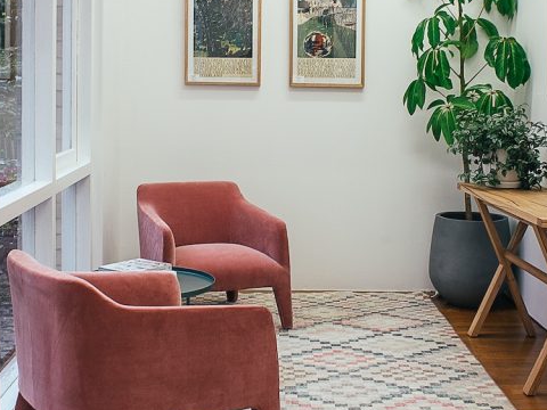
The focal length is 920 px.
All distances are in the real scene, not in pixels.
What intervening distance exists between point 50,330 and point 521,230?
9.01ft

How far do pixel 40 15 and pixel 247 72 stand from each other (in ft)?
6.56

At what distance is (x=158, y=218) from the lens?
483 centimetres

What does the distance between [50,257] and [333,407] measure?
139cm

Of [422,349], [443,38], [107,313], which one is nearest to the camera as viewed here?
[107,313]

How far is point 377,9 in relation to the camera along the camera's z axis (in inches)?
224

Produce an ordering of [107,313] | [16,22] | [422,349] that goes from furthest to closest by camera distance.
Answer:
[422,349]
[16,22]
[107,313]

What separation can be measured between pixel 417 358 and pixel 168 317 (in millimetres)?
1985

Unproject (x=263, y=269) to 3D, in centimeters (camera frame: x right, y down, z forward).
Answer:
(-5, 33, 474)

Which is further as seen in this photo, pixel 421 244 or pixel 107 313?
pixel 421 244

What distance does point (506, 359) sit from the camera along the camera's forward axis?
4520 millimetres

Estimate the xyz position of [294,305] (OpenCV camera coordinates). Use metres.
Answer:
(0.12, 0.59, 5.48)

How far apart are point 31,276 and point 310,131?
319 centimetres

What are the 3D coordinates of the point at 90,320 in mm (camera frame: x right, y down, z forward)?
(-538, 338, 2734)

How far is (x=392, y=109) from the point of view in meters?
5.77

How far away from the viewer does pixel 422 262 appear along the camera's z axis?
590cm

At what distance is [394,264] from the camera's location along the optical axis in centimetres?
590

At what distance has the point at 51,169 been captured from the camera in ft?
13.1

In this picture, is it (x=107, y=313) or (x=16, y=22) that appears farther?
(x=16, y=22)

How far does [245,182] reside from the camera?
5.83 metres

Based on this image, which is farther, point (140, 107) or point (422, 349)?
point (140, 107)

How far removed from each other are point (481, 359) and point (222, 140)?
7.15 feet

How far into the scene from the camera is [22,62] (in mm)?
3849
